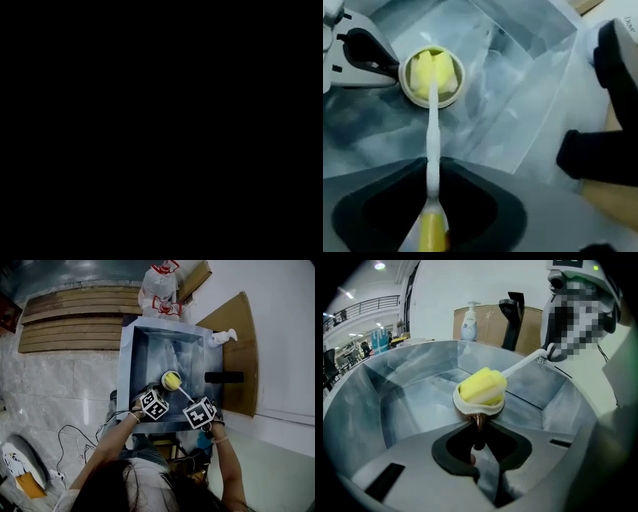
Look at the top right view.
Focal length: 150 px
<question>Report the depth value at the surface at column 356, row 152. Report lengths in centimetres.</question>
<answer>Around 19.9 cm</answer>
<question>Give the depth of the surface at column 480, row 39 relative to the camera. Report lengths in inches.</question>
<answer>Around 11.5 in</answer>
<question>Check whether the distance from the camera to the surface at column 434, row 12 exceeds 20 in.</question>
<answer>No</answer>
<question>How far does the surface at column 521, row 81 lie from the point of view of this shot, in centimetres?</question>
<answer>Around 33.2 cm</answer>
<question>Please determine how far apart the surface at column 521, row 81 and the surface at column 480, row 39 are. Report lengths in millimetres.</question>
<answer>Around 130 mm</answer>
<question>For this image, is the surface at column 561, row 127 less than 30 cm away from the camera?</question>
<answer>Yes</answer>
